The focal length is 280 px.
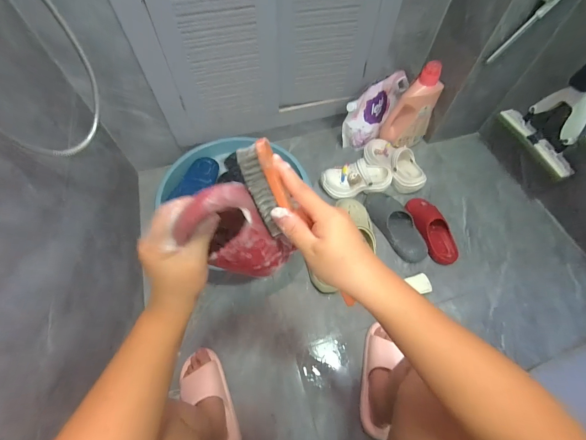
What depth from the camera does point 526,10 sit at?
0.77m

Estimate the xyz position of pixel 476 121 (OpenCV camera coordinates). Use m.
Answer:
(0.781, -0.417, 1.201)

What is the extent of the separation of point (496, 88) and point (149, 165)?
4.456 feet

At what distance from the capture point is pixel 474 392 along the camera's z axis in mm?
245

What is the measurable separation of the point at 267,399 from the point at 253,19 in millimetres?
1029

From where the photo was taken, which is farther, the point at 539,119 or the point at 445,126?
the point at 445,126

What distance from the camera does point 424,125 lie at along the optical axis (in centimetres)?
110.3

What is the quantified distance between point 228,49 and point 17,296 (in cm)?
76.0

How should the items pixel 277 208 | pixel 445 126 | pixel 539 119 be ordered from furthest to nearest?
pixel 445 126
pixel 539 119
pixel 277 208

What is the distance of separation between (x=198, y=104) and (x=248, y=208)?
0.76 m

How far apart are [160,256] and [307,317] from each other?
26.02 inches

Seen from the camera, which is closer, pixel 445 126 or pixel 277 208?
pixel 277 208

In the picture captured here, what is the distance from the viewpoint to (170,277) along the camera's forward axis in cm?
25.8

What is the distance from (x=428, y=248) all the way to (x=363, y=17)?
2.492ft

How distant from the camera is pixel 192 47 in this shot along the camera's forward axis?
77.6 cm

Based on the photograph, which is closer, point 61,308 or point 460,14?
point 61,308

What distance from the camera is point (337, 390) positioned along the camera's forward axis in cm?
74.8

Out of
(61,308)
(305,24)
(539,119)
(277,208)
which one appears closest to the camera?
(277,208)

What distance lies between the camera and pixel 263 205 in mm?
278

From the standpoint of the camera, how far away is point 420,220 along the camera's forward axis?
0.93 m

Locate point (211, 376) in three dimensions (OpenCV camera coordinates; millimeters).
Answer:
(-209, 402, 711)

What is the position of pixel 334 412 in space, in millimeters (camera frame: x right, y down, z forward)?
(107, 501, 724)

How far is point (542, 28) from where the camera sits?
92.6 centimetres
